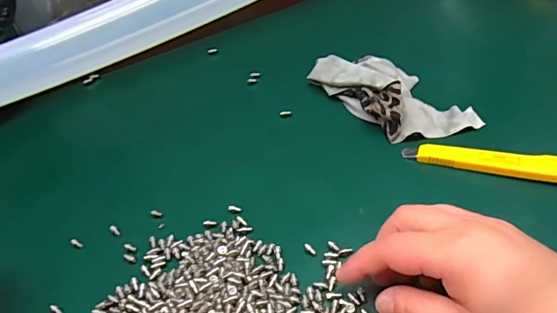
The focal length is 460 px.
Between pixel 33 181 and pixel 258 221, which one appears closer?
pixel 258 221

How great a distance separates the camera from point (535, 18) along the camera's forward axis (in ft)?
1.853

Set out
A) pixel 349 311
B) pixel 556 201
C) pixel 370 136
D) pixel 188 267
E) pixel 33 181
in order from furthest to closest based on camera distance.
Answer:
1. pixel 556 201
2. pixel 33 181
3. pixel 370 136
4. pixel 188 267
5. pixel 349 311

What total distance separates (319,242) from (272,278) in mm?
43

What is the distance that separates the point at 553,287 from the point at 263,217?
0.666 feet

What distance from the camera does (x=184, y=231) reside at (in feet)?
1.150

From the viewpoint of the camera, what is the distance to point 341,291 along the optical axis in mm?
294

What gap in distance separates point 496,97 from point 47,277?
578mm

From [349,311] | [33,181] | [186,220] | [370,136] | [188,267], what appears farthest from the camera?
[33,181]

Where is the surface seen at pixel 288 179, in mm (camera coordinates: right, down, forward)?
(9, 19, 380)

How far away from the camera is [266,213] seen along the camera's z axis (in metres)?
0.354

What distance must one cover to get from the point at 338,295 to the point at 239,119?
0.213m

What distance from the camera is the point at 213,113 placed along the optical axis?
0.461 m

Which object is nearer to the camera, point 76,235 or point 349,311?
point 349,311

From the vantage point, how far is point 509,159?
1.122 ft

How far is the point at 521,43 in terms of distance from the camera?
586mm

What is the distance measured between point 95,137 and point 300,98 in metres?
0.216

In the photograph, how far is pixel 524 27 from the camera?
1.893 feet

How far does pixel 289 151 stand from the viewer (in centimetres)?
40.3

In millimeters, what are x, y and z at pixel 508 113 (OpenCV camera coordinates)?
(320, -60, 621)

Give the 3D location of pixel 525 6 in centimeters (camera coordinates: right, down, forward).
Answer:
(31.2, -19.0, 56.8)

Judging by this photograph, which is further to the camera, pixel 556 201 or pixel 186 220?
pixel 556 201

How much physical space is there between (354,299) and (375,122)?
177 mm
